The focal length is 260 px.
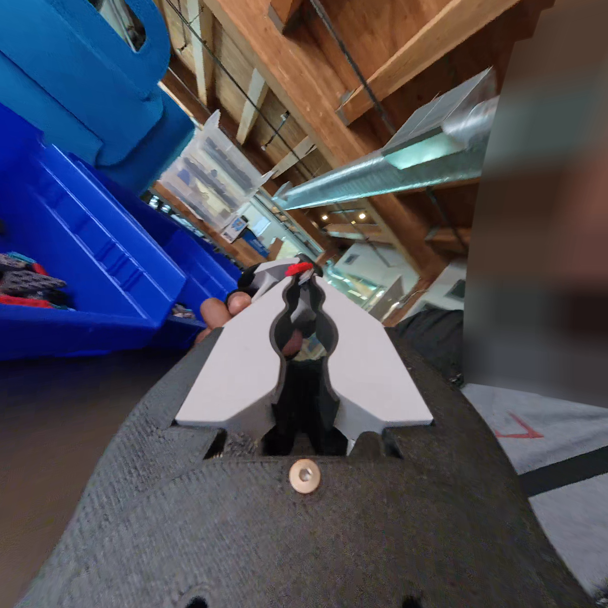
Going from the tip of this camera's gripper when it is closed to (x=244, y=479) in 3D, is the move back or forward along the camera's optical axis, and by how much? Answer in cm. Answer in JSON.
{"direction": "back", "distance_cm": 10.3}

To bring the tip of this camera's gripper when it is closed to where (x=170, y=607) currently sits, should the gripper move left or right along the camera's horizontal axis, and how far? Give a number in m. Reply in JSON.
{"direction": "left", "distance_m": 0.019}

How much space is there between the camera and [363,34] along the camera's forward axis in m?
2.640

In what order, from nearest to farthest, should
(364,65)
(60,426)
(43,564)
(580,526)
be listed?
(43,564) < (60,426) < (580,526) < (364,65)

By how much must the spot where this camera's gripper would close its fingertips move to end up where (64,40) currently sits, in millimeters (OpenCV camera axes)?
(-308, -322, 175)

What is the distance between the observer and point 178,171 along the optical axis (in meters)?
1.423

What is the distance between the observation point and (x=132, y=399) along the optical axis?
0.221 meters

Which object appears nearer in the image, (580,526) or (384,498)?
(384,498)

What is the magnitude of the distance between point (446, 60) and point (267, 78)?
7.062 feet

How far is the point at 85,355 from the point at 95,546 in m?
0.233

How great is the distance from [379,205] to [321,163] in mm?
1633

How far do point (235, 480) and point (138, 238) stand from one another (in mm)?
275

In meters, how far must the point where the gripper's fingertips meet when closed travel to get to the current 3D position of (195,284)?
0.397

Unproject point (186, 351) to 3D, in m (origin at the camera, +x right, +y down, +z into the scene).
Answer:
(-0.163, 0.066, 0.354)

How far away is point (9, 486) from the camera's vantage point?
0.406 feet

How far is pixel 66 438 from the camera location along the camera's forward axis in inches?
6.23

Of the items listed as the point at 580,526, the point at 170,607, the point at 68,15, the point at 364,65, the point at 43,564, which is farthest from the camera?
the point at 364,65

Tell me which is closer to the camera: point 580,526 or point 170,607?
point 170,607

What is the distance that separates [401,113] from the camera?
10.108 ft

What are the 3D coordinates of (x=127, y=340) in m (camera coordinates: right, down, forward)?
(-0.149, 0.031, 0.215)

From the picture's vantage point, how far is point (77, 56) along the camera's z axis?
1.104 ft

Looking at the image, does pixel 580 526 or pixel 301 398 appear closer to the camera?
pixel 580 526

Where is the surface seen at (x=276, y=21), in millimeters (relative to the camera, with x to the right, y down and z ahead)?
(-307, -3203, 2894)

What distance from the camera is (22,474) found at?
130 mm

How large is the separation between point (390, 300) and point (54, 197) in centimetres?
507.8

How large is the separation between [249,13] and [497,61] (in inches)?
105.30

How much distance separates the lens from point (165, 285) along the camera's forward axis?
0.243 m
